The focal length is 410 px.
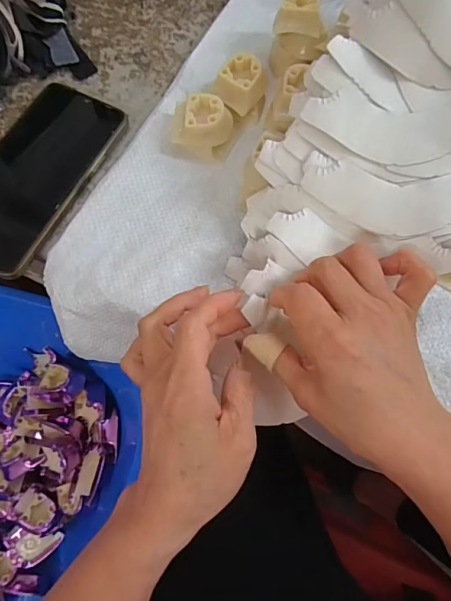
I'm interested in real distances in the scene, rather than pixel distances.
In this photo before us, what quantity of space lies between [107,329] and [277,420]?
0.141 meters

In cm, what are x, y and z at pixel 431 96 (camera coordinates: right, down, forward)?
(12.4, -12.3, 24.5)

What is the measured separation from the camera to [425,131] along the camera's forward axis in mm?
246

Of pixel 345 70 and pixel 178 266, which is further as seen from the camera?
pixel 178 266

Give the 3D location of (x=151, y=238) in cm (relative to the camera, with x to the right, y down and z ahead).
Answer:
(-5.6, -4.7, 30.6)

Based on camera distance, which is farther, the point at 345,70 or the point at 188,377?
the point at 345,70

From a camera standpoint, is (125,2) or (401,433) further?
(125,2)

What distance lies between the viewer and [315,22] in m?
0.330

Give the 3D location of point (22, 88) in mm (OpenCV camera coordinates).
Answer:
(-178, -185, 355)

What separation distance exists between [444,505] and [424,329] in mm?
126

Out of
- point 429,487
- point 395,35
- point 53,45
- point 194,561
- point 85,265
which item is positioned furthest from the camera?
point 194,561

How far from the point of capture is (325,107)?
0.253 metres

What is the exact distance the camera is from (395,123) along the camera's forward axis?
0.247m

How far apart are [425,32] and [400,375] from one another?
7.78 inches

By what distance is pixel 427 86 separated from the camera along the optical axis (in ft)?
0.805

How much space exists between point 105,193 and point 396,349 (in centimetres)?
23.4

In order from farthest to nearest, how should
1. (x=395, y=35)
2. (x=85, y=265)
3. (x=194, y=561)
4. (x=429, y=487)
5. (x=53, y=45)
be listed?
1. (x=194, y=561)
2. (x=53, y=45)
3. (x=85, y=265)
4. (x=395, y=35)
5. (x=429, y=487)

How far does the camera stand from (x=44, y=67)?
1.161 ft

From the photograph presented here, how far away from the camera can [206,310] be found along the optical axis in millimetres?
221

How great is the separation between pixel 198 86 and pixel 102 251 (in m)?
0.170

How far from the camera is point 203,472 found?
8.27 inches

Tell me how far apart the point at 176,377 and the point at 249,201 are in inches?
5.69

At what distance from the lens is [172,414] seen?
0.671 ft
